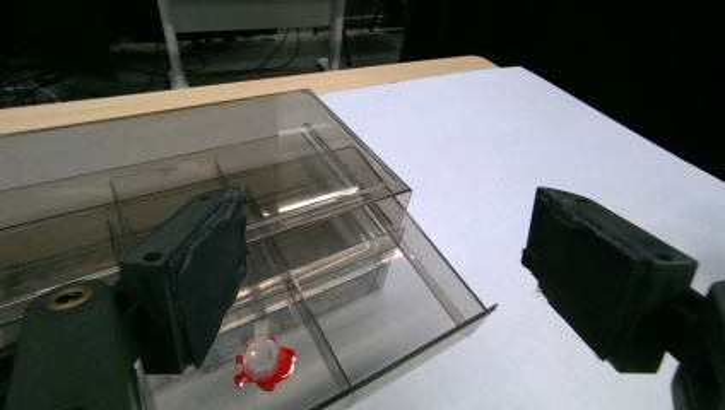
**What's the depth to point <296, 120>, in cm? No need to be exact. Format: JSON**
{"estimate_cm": 29}

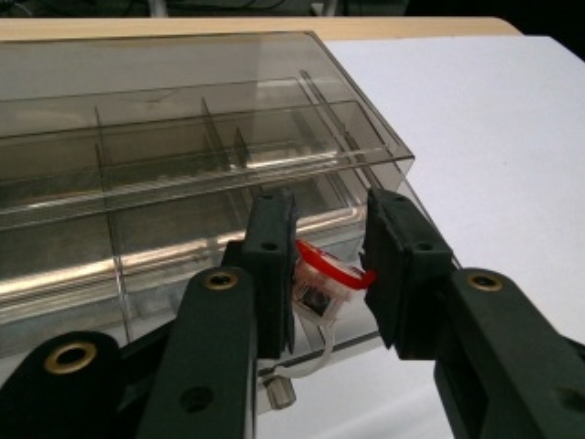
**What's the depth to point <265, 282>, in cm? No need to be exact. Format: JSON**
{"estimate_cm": 8}

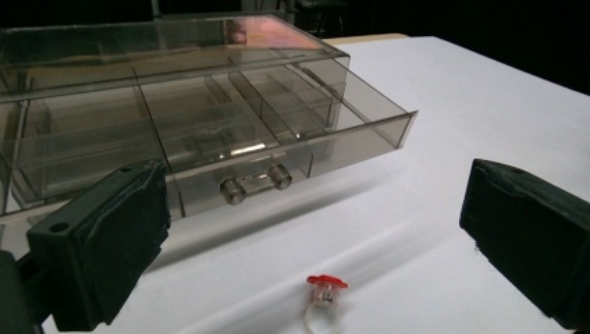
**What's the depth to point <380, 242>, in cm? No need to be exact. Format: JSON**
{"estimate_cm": 23}

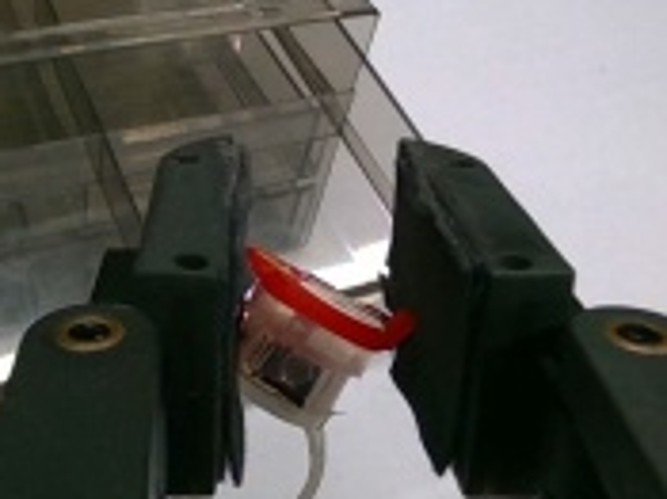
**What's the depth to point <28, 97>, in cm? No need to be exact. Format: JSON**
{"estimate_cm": 19}

